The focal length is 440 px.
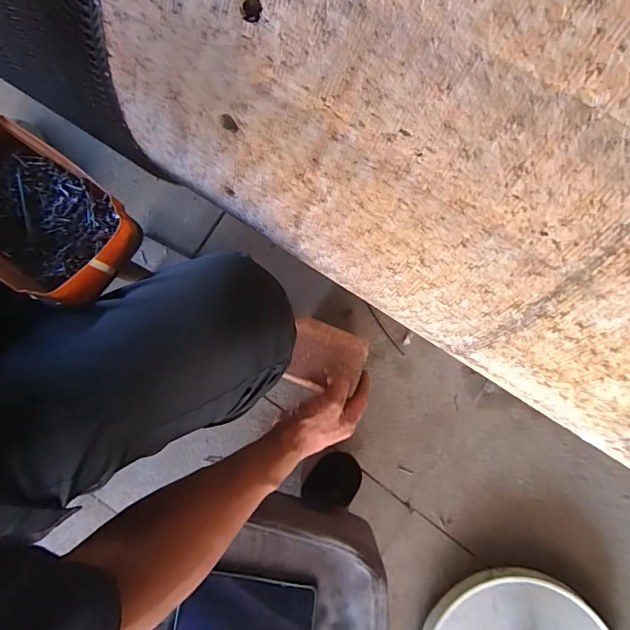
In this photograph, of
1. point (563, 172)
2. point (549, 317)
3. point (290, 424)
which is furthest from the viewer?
point (290, 424)

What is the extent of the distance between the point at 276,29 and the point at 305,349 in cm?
42.1

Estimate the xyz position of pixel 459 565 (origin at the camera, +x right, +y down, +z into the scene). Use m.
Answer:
(0.246, 0.416, 0.810)

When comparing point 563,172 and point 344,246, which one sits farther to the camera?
point 344,246

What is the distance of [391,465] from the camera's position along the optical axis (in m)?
0.821

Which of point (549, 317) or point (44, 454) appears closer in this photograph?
point (549, 317)

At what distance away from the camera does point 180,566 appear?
1.350ft

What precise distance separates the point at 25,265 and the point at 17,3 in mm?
231

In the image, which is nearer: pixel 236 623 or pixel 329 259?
pixel 329 259

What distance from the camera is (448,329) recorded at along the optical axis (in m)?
0.379

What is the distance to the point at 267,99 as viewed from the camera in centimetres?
27.1

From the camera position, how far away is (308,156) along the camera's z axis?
290 millimetres

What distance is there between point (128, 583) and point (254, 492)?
0.133 m

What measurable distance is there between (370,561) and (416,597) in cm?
29.5

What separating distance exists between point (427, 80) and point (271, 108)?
0.104 meters

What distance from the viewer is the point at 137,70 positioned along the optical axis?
0.304 m

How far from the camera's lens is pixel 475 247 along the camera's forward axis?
28.1 centimetres

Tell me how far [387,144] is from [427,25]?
0.223 ft

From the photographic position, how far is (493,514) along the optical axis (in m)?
0.820

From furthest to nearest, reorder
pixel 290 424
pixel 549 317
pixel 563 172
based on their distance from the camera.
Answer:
pixel 290 424 → pixel 549 317 → pixel 563 172

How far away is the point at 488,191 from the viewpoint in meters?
0.250

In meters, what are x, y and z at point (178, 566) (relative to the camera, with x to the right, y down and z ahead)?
(-0.119, 0.212, 0.410)

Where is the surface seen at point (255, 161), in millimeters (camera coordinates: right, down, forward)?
(-46, -119, 320)
